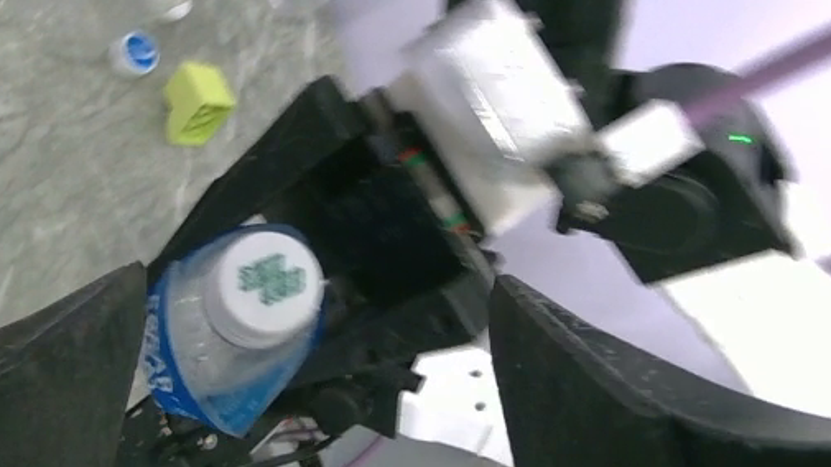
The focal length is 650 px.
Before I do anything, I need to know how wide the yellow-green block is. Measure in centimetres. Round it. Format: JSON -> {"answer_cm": 5}
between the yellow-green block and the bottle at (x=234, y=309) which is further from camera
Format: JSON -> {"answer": "yellow-green block"}
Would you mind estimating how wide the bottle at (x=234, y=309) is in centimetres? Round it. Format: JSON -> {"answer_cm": 5}
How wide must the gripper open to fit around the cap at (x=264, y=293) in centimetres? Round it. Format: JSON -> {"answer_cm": 3}
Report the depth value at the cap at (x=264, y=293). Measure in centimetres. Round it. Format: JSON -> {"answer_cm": 18}
